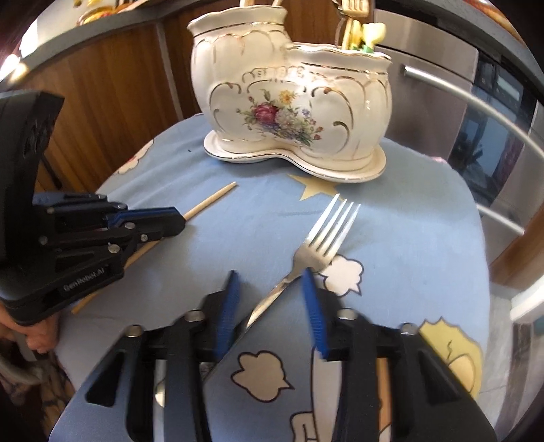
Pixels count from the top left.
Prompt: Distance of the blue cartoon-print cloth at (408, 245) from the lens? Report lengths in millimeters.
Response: 135 millimeters

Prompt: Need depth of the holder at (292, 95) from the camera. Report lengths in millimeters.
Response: 125 millimeters

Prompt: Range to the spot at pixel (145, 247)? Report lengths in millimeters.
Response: 146 millimeters

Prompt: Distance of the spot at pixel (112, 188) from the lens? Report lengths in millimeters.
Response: 201 millimeters

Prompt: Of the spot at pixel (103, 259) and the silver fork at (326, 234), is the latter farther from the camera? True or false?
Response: true

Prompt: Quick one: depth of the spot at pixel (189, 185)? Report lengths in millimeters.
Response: 188 millimeters

